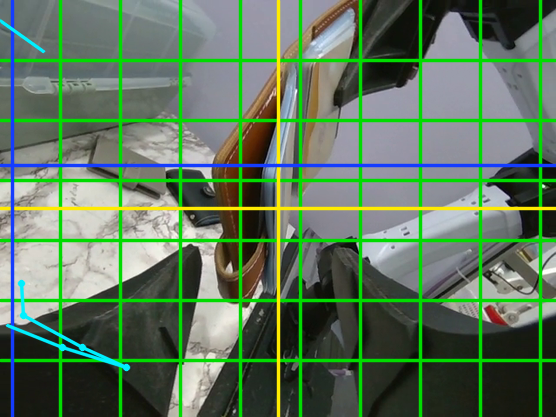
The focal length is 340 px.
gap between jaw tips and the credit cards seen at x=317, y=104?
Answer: ~3.3 inches
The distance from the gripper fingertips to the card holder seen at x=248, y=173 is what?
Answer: ~1.7 inches
